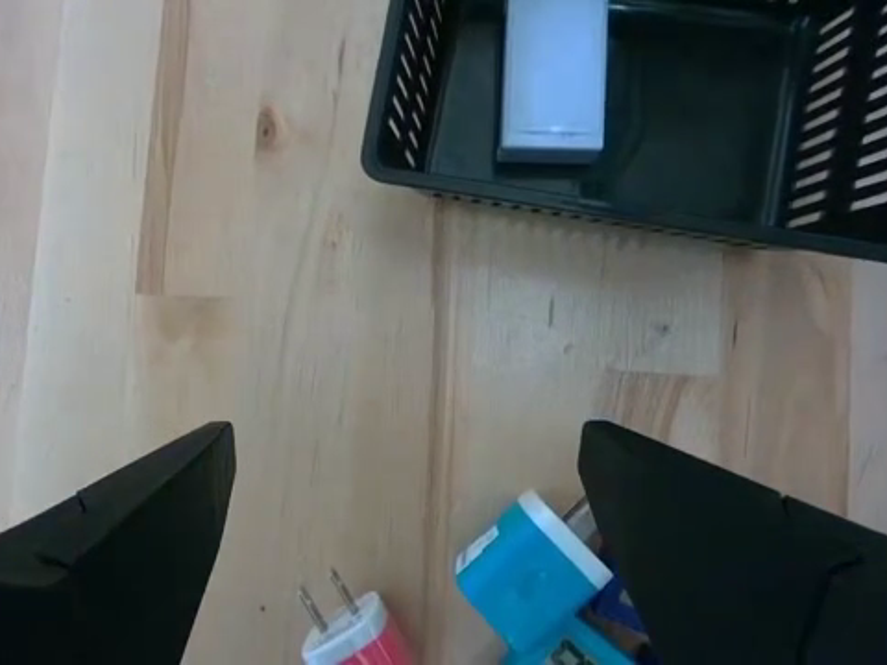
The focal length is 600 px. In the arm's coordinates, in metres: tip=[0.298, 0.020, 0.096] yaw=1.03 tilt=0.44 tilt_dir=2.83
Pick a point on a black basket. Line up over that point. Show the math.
Black basket: at (773, 150)
Going straight down, the gripper lands at: (419, 412)
Offset right in the picture ≈ 0.127 m
Offset up in the picture ≈ 0.094 m
Picture right, in the arm's axes = (cos(yaw), sin(yaw)) = (cos(1.03), sin(1.03)) = (0.515, 0.857)
Picture up, in the arm's axes = (-sin(yaw), cos(yaw)) = (-0.857, 0.515)
Move = offset right × picture right + offset up × picture up = 0.127 × (0.515, 0.857) + 0.094 × (-0.857, 0.515) = (-0.015, 0.157) m
Target = tip + move = (0.298, 0.020) + (-0.015, 0.157) = (0.283, 0.177) m
Distance to move = √((-0.015)² + 0.157²) = 0.158 m
Lined up before moving (within 0.02 m)? 0.158 ≥ 0.02, so no
